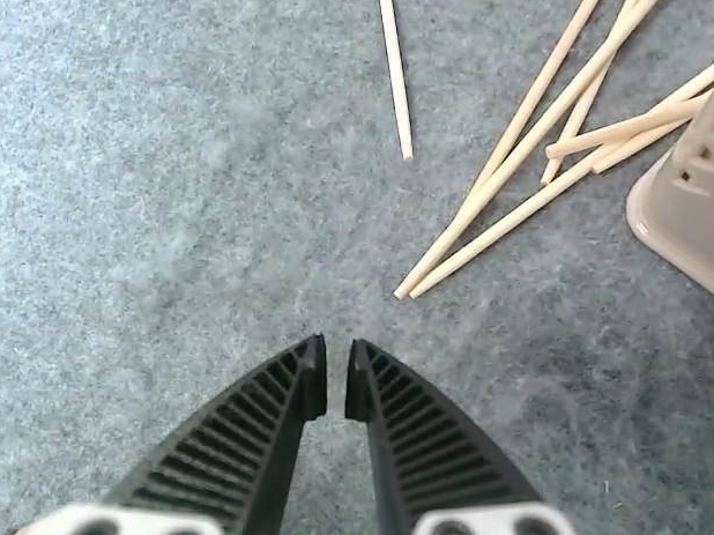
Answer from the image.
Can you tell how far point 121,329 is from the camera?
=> Around 0.26 meters.
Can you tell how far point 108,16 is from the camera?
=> Around 0.32 meters.
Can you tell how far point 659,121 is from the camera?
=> Around 0.21 meters.
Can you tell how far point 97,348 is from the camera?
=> Around 0.26 meters.
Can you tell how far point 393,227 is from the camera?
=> Around 0.23 meters.
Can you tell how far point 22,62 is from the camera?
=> Around 0.33 meters.
